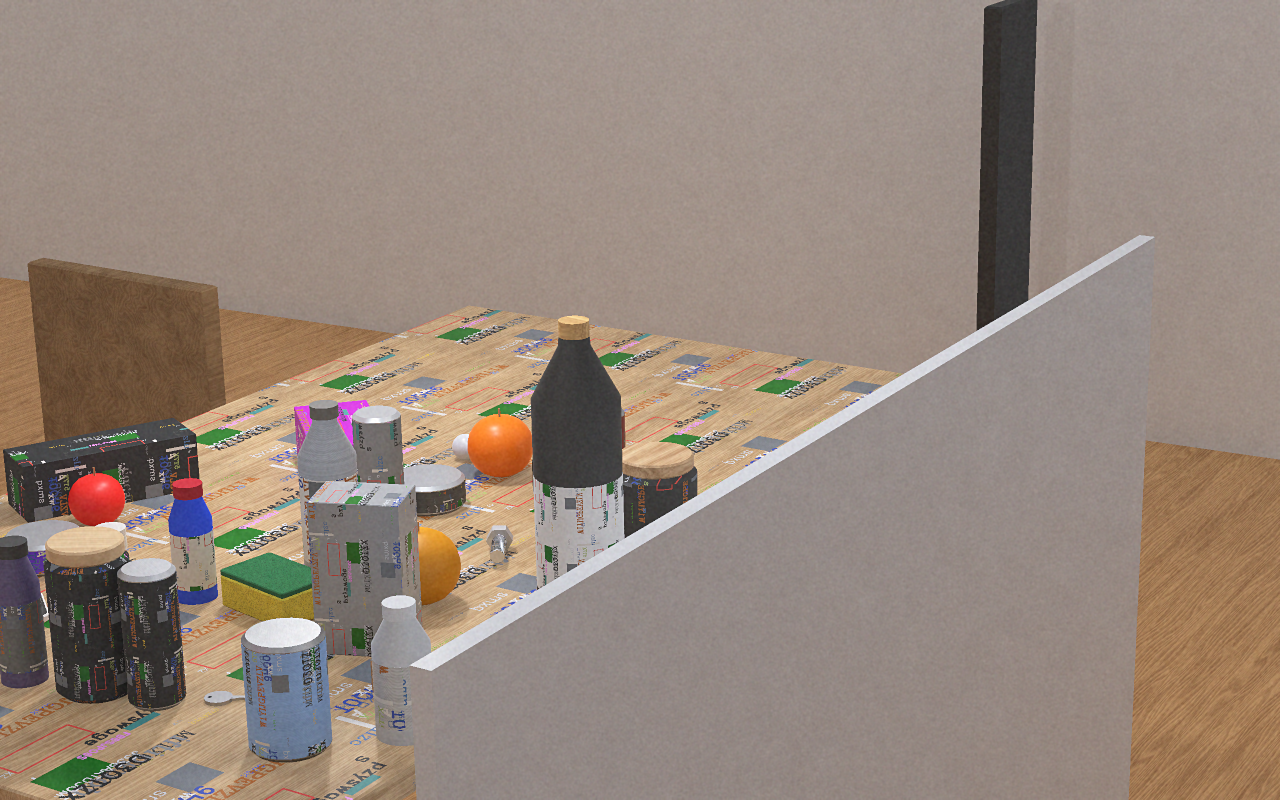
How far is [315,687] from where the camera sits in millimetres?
2129

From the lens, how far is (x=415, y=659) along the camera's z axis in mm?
2146

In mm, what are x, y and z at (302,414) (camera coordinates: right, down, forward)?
(-399, 17, 2875)

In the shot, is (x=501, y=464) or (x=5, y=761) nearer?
(x=5, y=761)

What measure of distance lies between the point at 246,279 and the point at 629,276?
116.8 cm

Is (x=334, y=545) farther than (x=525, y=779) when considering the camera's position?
Yes

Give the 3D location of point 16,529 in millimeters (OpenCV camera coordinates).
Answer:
(-668, 139, 2607)

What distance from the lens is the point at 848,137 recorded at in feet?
17.965

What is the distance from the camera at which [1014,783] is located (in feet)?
9.307

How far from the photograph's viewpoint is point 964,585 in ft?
8.598

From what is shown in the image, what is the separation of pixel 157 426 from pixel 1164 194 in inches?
114.31

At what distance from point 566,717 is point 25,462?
1.003m

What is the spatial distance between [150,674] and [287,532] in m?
0.467

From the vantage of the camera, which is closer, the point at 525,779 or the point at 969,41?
the point at 525,779

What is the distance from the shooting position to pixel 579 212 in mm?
5876

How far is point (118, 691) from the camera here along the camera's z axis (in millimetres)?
2265

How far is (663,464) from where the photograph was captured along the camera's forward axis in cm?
247.1
